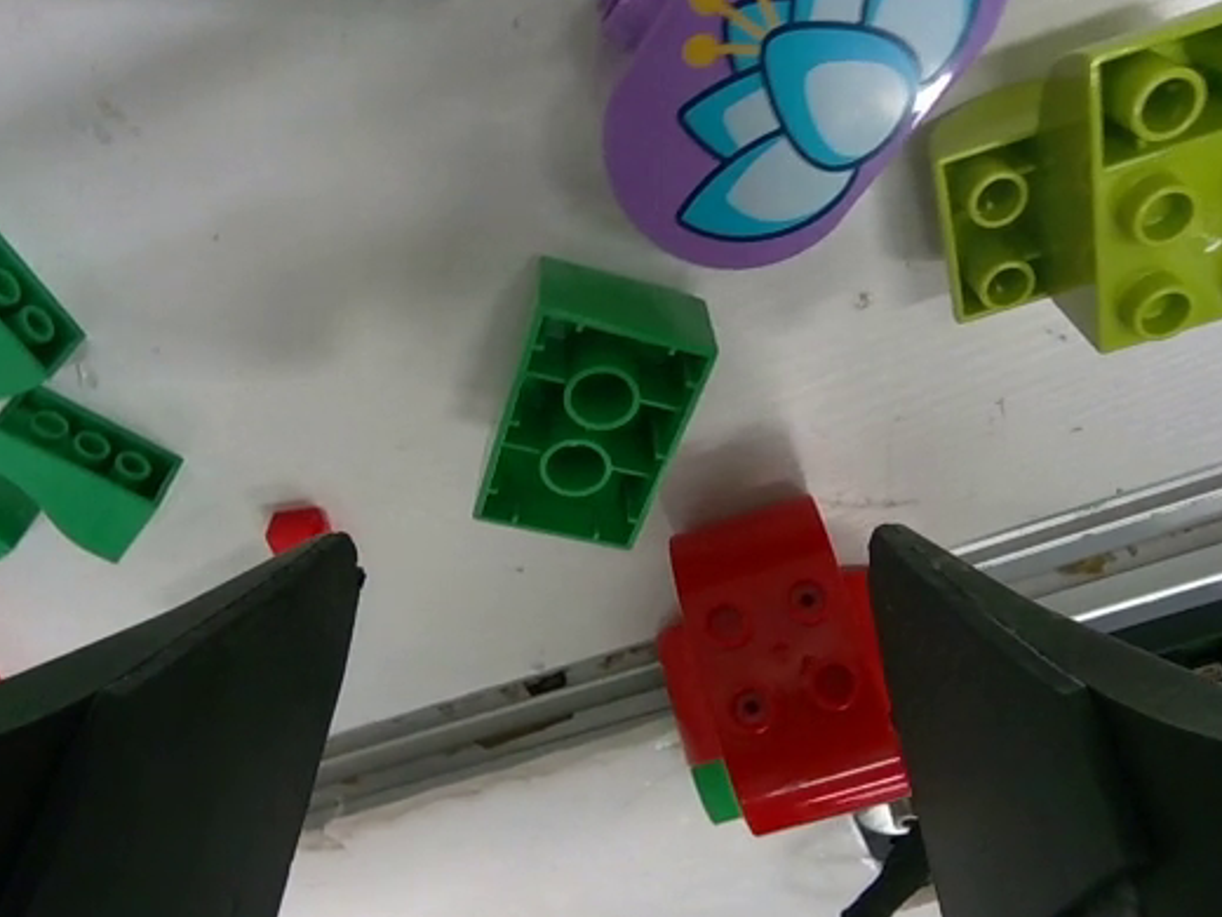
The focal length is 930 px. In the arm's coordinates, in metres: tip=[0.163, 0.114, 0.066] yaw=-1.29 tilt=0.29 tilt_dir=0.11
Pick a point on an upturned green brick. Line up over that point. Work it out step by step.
Upturned green brick: pixel (595, 405)
Where the gripper would land: (608, 457)
Gap right in the picture: about -0.002 m
Gap up in the picture: about 0.010 m
Picture right, in the arm's axes = (cos(yaw), sin(yaw)) = (cos(-1.29), sin(-1.29)) = (0.277, -0.961)
Picture up, in the arm's axes = (-sin(yaw), cos(yaw)) = (0.961, 0.277)
Move = gap right * picture right + gap up * picture up = -0.002 * (0.277, -0.961) + 0.010 * (0.961, 0.277) = (0.009, 0.005) m
Target = tip + move = (0.163, 0.114) + (0.009, 0.005) = (0.172, 0.119) m
Length of the move = sqrt(0.009^2 + 0.005^2) = 0.010 m
Already lined up (within 0.02 m)? 0.010 < 0.02, so yes
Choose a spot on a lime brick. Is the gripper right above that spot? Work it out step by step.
Lime brick: pixel (1145, 165)
Where the gripper would land: (608, 457)
Gap right in the picture: about 0.075 m
Gap up in the picture: about 0.058 m
Picture right, in the arm's axes = (cos(yaw), sin(yaw)) = (cos(-1.29), sin(-1.29)) = (0.277, -0.961)
Picture up, in the arm's axes = (-sin(yaw), cos(yaw)) = (0.961, 0.277)
Move = gap right * picture right + gap up * picture up = 0.075 * (0.277, -0.961) + 0.058 * (0.961, 0.277) = (0.077, -0.056) m
Target = tip + move = (0.163, 0.114) + (0.077, -0.056) = (0.240, 0.058) m
Length of the move = sqrt(0.077^2 + (-0.056)^2) = 0.095 m
Lined up (within 0.02 m)? 0.095 >= 0.02, so no
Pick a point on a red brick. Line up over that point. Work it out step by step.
Red brick: pixel (781, 668)
Where the gripper would land: (608, 457)
Gap right in the picture: about 0.031 m
Gap up in the picture: about -0.037 m
Picture right, in the arm's axes = (cos(yaw), sin(yaw)) = (cos(-1.29), sin(-1.29)) = (0.277, -0.961)
Picture up, in the arm's axes = (-sin(yaw), cos(yaw)) = (0.961, 0.277)
Move = gap right * picture right + gap up * picture up = 0.031 * (0.277, -0.961) + (-0.037) * (0.961, 0.277) = (-0.027, -0.040) m
Target = tip + move = (0.163, 0.114) + (-0.027, -0.040) = (0.136, 0.074) m
Length of the move = sqrt((-0.027)^2 + (-0.040)^2) = 0.048 m
Already lined up (within 0.02 m)? 0.048 >= 0.02, so no
